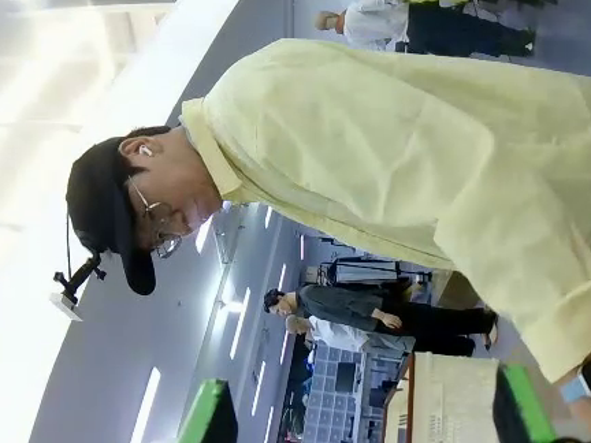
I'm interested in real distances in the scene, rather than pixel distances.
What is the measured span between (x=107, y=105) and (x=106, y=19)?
5.759ft

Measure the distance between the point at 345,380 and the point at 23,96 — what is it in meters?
5.417

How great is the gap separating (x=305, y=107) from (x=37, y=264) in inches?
93.36

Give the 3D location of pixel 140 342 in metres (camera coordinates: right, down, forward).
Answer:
(-1.057, 0.813, 3.165)

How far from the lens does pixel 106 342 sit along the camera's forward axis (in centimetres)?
267.8

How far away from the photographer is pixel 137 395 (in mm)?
3167

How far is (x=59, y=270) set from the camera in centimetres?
241.2

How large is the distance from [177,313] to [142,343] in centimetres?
62.5

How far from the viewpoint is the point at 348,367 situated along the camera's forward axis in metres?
6.776

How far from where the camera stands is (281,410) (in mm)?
6437

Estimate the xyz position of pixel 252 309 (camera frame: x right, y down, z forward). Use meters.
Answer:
(-0.505, 1.022, 5.657)

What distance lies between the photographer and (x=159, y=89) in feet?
9.727

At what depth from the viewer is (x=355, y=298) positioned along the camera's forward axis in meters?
3.165

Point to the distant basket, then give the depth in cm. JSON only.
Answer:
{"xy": [449, 425], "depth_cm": 90.1}

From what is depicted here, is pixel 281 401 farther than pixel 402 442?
Yes

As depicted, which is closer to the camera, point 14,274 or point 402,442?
point 402,442

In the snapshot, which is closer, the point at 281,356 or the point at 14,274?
the point at 14,274

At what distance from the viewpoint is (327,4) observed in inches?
191.27
